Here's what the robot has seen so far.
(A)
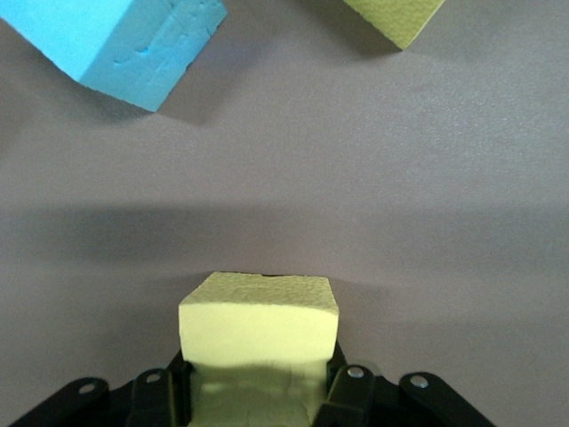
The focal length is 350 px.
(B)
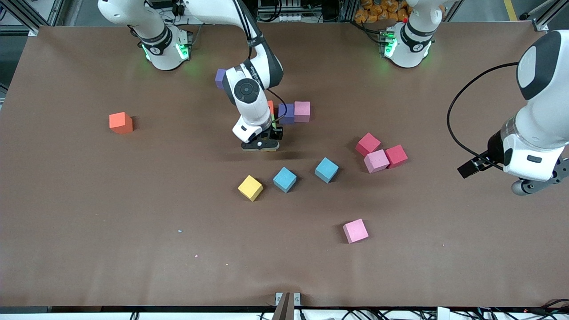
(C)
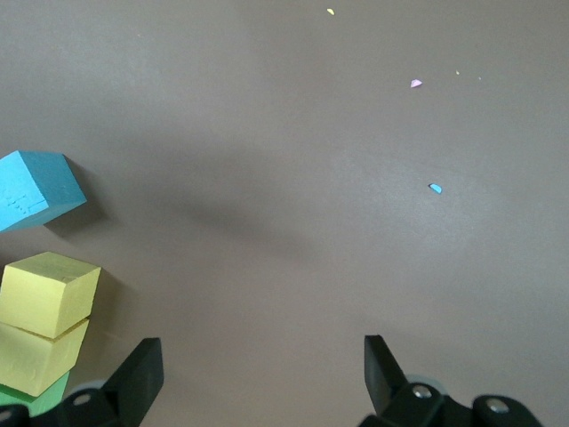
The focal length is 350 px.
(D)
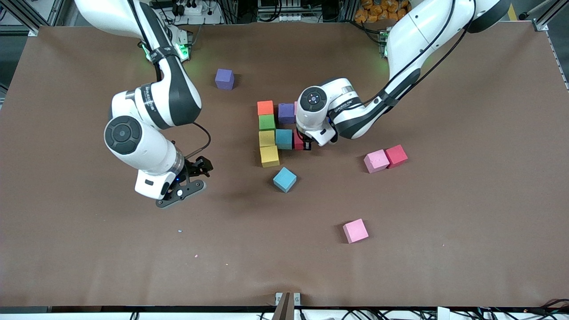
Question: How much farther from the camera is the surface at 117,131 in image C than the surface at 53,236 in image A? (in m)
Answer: 0.18 m.

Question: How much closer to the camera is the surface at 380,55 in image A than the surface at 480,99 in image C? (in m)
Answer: 0.18 m.

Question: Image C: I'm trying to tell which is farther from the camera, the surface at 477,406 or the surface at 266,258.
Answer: The surface at 266,258.

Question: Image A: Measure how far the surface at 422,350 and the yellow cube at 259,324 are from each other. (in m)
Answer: 0.11 m.

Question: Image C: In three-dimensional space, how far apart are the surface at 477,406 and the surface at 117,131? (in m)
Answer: 0.39 m.

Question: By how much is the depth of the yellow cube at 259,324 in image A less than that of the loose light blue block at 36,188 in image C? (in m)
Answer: 0.20 m.

